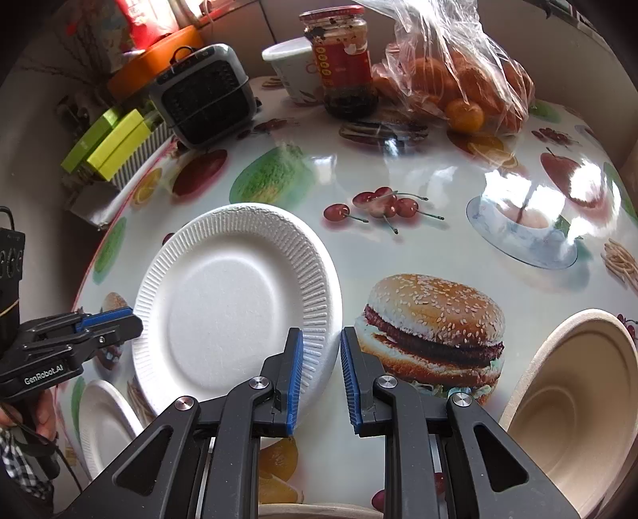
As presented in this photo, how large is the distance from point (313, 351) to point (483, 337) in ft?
0.328

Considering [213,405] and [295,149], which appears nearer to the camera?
[213,405]

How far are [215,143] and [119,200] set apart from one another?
0.255 m

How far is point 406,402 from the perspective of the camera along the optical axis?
0.067m

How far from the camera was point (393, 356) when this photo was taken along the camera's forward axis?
0.127m

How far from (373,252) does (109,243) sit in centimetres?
36.1

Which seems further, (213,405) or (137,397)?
(137,397)

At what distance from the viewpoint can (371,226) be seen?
168mm

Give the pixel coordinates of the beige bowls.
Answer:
(574, 403)

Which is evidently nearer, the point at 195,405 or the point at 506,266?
the point at 195,405

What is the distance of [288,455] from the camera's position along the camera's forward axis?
114 mm

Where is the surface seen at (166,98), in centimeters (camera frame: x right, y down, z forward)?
(-17.9, -20.5, 19.4)

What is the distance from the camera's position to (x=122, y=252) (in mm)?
242

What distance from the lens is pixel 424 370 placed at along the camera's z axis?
119mm

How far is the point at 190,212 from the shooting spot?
0.229m

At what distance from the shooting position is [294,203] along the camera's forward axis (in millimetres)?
194

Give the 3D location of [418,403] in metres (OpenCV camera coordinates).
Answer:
(0.032, 0.042, 0.066)

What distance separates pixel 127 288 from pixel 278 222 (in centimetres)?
19.7
